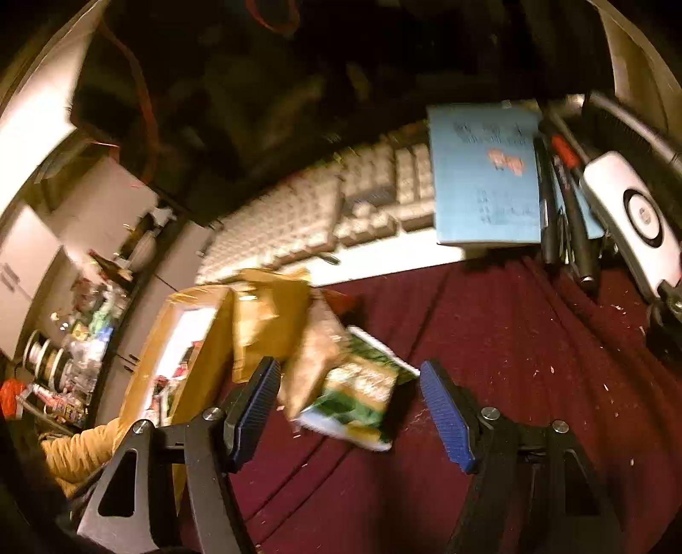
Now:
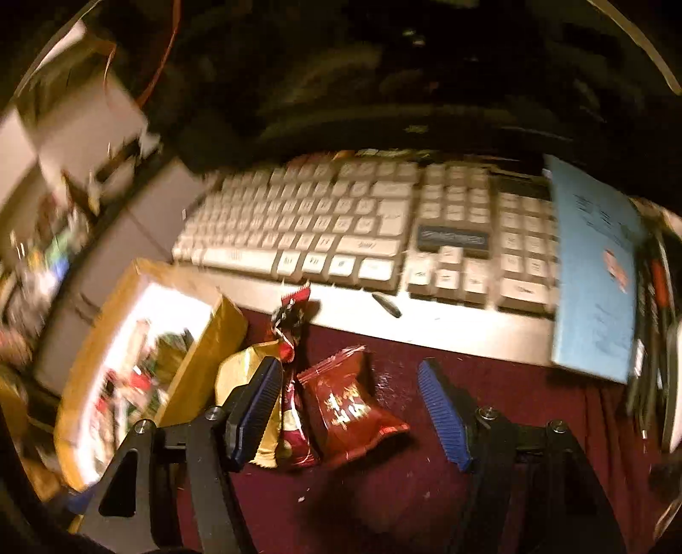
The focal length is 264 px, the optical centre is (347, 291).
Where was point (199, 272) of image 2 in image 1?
[217, 288]
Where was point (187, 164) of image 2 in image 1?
[197, 222]
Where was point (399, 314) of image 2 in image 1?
[338, 262]
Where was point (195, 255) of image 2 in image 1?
[212, 278]
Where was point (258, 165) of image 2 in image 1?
[244, 202]
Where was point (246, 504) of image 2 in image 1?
hidden
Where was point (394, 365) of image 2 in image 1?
[338, 295]
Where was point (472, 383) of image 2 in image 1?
[393, 290]
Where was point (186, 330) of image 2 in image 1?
hidden
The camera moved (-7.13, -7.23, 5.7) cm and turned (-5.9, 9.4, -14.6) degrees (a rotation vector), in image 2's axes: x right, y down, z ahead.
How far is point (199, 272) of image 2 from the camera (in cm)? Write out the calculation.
Same point in image 1: (217, 288)
Lens distortion: too large to triangulate
Estimated depth ≈ 26.0 cm
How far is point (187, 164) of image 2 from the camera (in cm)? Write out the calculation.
Same point in image 1: (197, 222)
Lens distortion: too large to triangulate
Estimated depth ≈ 31.3 cm
